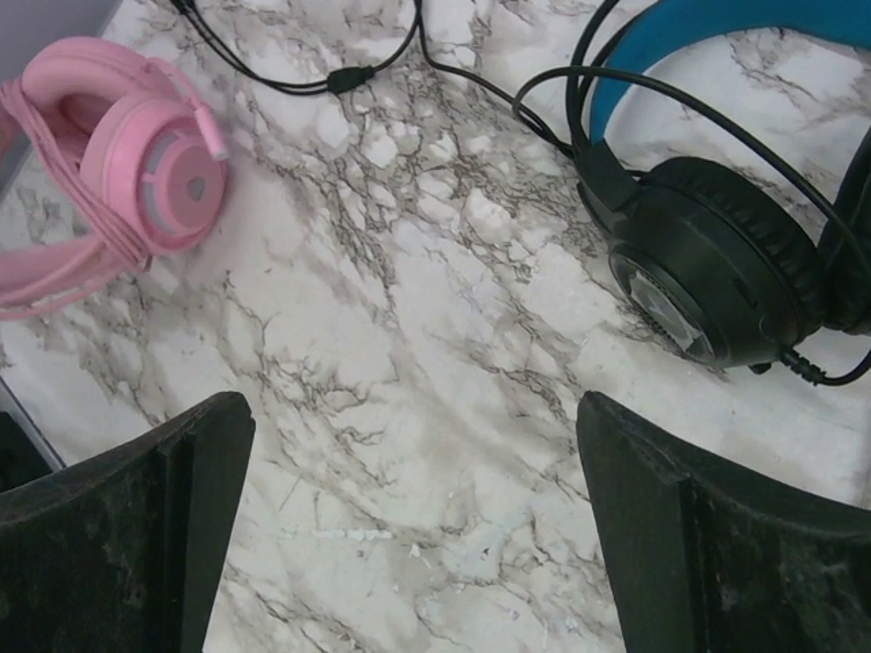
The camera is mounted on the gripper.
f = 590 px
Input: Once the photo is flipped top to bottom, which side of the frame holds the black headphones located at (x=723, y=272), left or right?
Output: right
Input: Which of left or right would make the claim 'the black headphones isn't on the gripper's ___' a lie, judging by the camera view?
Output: right
